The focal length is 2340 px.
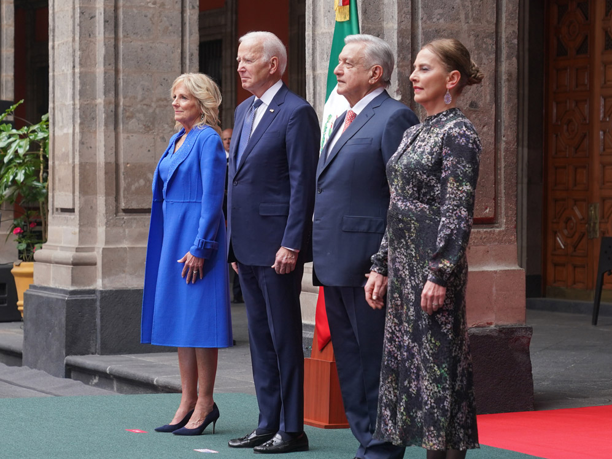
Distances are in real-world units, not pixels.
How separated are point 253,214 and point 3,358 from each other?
8474mm

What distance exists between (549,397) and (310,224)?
3.68 metres

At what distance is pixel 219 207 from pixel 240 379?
12.1ft

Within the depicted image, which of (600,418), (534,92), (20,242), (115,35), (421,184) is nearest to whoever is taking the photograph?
(421,184)

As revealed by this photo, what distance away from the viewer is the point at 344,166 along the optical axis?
8.20 metres

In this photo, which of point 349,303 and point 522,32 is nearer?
point 349,303

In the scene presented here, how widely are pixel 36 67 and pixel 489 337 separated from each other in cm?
2627

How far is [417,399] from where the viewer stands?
7.19 m

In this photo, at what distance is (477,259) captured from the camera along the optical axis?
1183 cm

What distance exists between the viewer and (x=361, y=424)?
8.32 meters

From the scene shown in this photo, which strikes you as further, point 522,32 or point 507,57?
point 522,32

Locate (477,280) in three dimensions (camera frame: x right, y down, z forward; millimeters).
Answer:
(855, 253, 11687)

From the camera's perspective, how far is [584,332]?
1884 centimetres

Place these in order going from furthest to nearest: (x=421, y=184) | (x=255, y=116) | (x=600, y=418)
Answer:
(x=600, y=418) > (x=255, y=116) > (x=421, y=184)

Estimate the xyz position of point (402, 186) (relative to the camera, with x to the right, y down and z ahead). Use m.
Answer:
(0.30, -0.13, 7.39)

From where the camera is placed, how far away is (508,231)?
39.2 ft

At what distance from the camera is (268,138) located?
9105 millimetres

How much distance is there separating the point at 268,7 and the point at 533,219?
5.49m

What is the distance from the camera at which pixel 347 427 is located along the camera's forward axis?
1042cm

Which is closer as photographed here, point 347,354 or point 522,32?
point 347,354

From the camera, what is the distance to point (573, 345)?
672 inches

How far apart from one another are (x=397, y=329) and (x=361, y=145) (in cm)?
101

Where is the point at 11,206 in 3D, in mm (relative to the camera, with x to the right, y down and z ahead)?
(-2554, -200, 20292)
